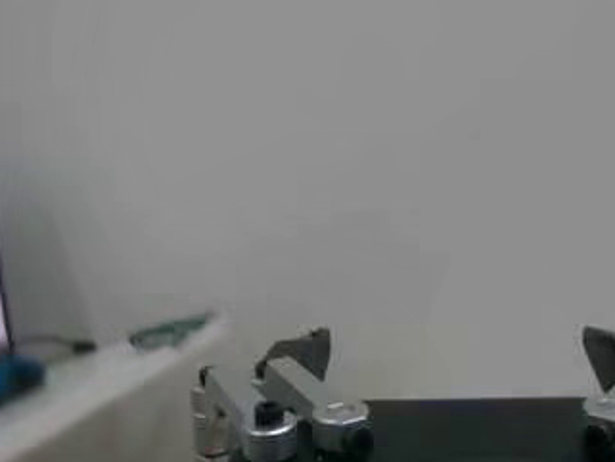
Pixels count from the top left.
distance camera to the spot at (320,114) (centimetres) = 70.0
the spot at (20,300) depth (centimetres) = 85.2
viewer distance to the spot at (543,280) (centimetres) = 63.8
the spot at (186,296)–the spot at (543,280) distance (centimetres) = 40.8
